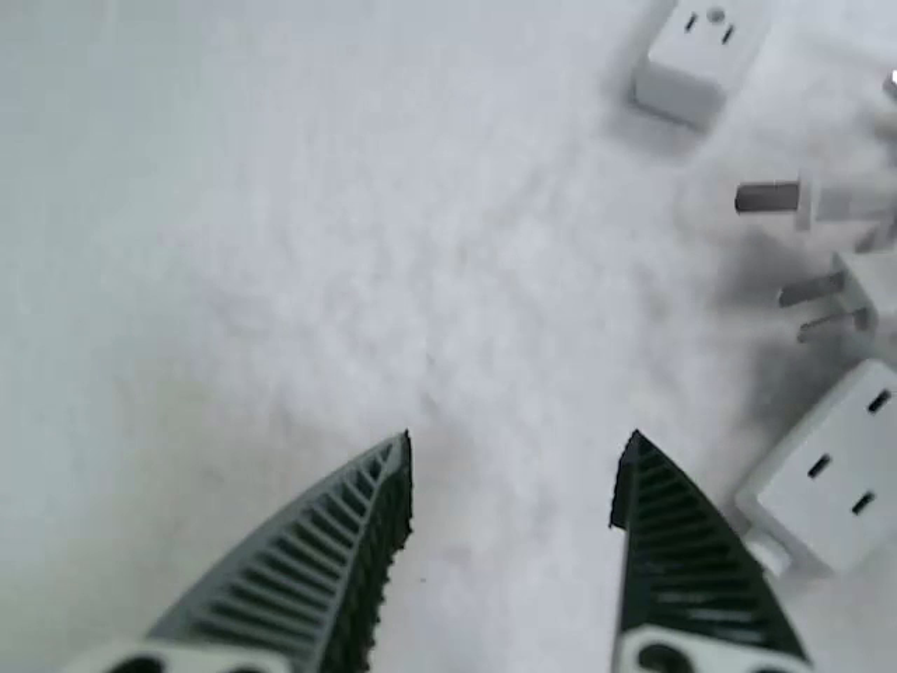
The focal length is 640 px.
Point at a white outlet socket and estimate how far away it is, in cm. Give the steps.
Location: (705, 48)
Opposite edges: (664, 27), (743, 76)
Apparent size = sqrt((743 - 664)**2 + (76 - 27)**2) = 93 px
Real size ~ 2.7 cm
Depth = focal length * real size / apparent size = 640 * 2.7 / 93 = 18.6 cm
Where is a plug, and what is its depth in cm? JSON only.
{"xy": [820, 494], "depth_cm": 14.4}
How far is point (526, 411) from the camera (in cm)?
17.4
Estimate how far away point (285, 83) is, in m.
0.221
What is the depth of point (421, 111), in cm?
20.7
